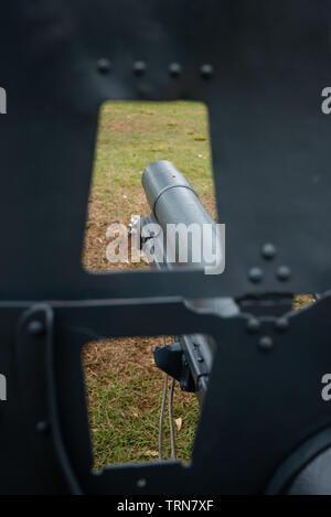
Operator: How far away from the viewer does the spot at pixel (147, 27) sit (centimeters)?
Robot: Somewhere near 119.6 cm.
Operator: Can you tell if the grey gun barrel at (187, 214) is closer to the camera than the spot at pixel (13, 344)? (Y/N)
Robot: N
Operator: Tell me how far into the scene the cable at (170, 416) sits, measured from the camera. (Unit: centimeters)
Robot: 180.5 cm or so.
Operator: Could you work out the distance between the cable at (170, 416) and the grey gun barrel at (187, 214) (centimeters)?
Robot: approx 44.4 cm
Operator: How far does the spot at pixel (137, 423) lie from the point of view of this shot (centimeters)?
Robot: Roughly 199.5 cm.
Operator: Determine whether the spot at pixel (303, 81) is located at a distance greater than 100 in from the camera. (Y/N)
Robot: N
